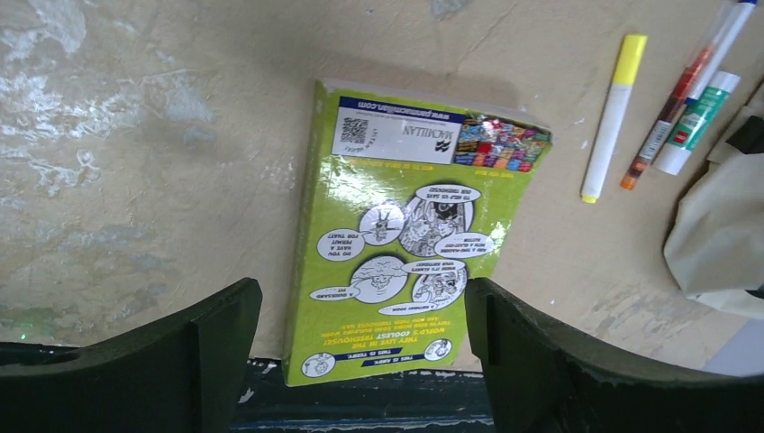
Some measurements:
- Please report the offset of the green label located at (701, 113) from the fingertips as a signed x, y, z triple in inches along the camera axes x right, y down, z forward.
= (9.8, -4.2, 5.8)
